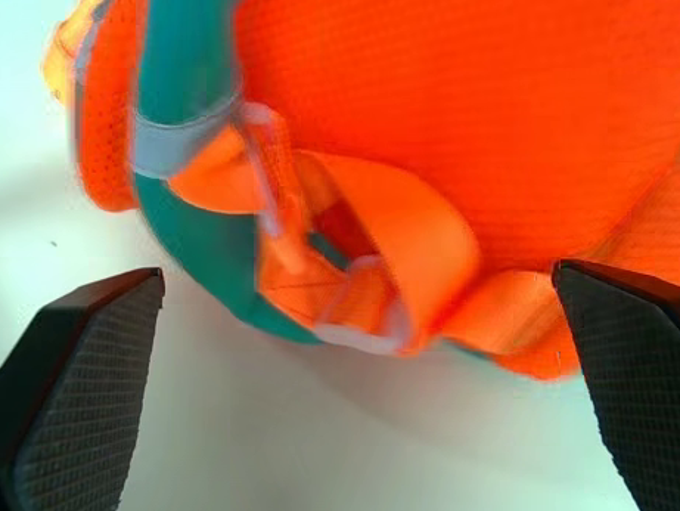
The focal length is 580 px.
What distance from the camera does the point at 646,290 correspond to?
82mm

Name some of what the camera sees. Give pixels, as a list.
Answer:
- backpack [472,70]

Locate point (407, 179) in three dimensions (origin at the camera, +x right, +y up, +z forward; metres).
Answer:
(0.015, 0.017, 0.127)

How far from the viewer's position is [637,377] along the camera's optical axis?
81mm

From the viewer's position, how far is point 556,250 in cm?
12.0

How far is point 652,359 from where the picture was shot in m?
0.078

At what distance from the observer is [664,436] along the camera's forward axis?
76mm

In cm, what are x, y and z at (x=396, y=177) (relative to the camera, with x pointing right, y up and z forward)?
(1.2, 1.7, 12.6)

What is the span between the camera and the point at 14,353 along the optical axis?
0.068 meters

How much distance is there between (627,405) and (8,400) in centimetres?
7.9

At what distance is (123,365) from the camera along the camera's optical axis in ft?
0.271

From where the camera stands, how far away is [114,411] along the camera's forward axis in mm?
79
